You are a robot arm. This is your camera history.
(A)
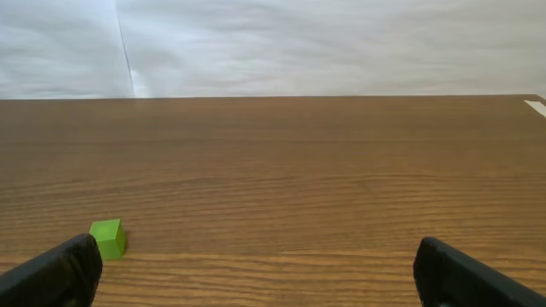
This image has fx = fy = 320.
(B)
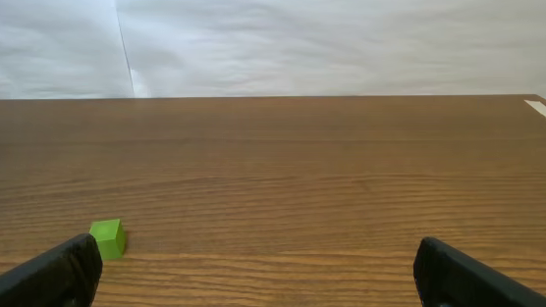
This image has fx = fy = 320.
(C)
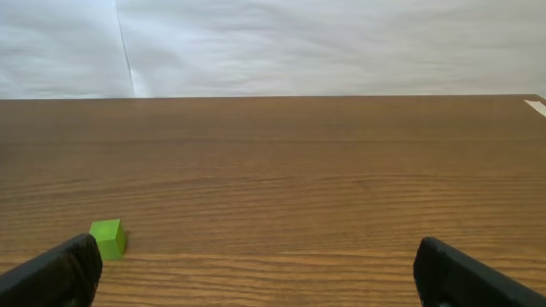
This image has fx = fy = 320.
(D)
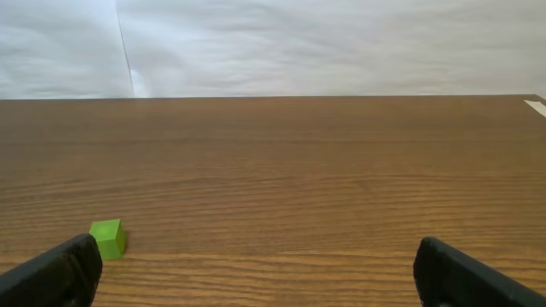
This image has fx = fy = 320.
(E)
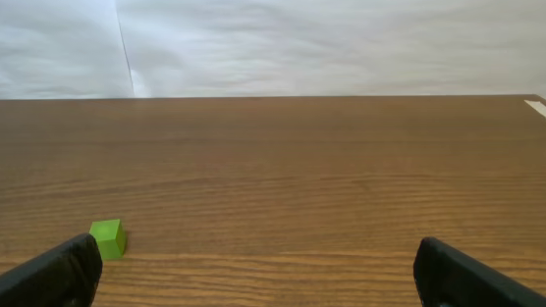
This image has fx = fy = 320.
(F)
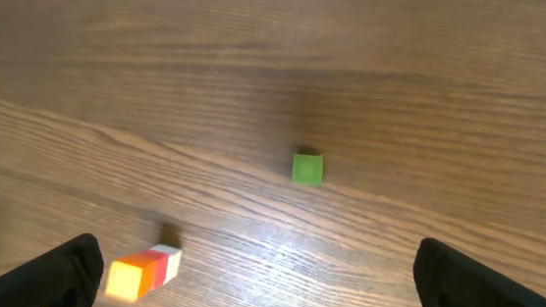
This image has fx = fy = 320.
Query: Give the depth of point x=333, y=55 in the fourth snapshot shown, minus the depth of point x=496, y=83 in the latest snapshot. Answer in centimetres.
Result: 28.8 centimeters
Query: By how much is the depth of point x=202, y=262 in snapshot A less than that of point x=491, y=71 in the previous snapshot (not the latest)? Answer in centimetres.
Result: 32.6 centimeters
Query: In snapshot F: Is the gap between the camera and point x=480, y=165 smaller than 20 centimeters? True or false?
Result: false
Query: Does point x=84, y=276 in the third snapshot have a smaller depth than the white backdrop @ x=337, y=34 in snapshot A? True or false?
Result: true
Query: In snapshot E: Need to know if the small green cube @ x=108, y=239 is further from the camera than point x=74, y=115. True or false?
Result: false
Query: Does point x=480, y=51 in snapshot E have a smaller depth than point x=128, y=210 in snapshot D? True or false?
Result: false
